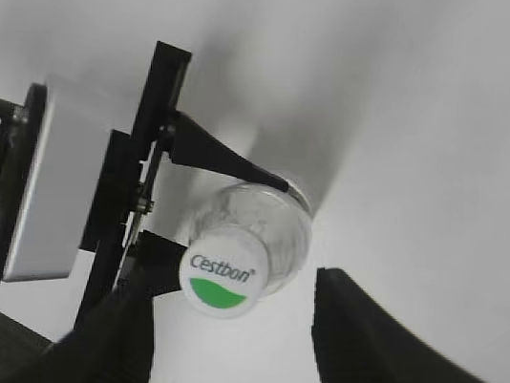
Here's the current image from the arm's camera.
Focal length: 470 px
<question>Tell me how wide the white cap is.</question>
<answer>0.032 meters</answer>
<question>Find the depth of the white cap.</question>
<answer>0.176 meters</answer>
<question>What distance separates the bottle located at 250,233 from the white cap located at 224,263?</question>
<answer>0.016 meters</answer>
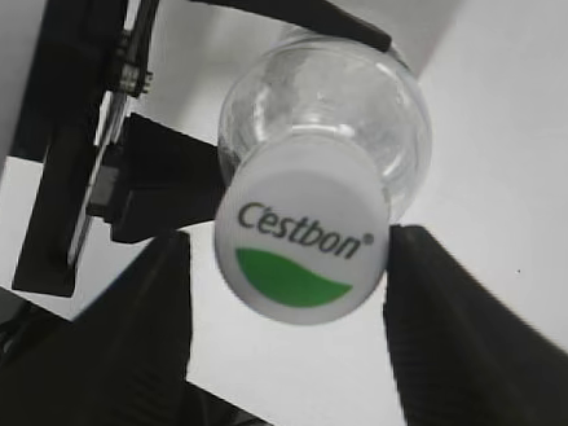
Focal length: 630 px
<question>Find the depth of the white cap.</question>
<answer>0.116 meters</answer>
